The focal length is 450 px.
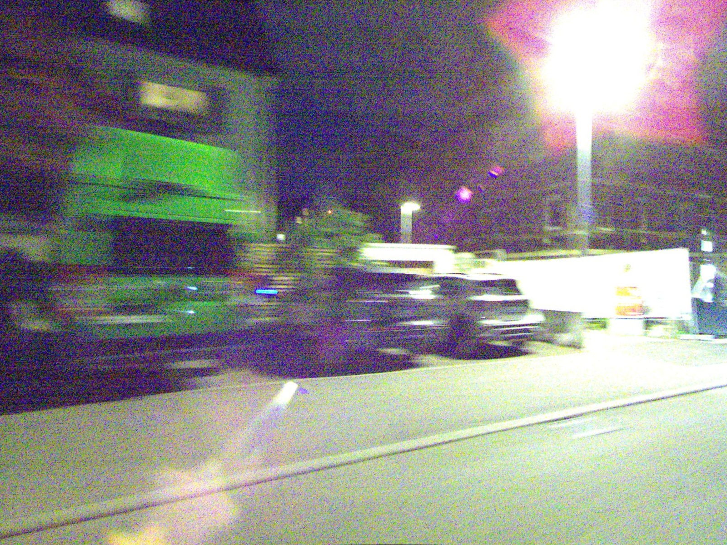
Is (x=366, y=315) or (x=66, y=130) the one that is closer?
(x=66, y=130)

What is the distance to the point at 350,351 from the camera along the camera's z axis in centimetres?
821

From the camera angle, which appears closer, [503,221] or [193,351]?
[193,351]

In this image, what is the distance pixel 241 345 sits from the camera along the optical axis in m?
6.04

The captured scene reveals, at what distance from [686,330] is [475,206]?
45.1 feet

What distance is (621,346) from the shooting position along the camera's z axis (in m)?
9.60

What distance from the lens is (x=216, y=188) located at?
240 inches

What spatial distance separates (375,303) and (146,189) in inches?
139

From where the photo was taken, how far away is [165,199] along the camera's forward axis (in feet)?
18.6

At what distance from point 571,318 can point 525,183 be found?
35.8 feet

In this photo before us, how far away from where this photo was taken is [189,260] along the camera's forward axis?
589 cm

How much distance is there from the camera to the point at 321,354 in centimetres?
844

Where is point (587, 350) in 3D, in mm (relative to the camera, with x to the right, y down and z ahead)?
(4635, 1555, 8955)

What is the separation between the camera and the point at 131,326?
214 inches

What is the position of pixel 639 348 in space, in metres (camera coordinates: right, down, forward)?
(6.08, 1.60, 9.42)

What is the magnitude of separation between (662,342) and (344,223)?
859 centimetres

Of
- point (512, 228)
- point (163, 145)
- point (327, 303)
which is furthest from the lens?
point (512, 228)

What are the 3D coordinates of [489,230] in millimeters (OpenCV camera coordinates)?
(6912, -2206, 24162)

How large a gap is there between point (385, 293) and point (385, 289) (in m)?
0.11

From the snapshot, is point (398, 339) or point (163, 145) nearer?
point (163, 145)

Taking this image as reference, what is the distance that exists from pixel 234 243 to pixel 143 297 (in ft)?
4.16

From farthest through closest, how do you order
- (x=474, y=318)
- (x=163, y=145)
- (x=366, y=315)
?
(x=474, y=318) → (x=366, y=315) → (x=163, y=145)

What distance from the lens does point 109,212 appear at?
211 inches
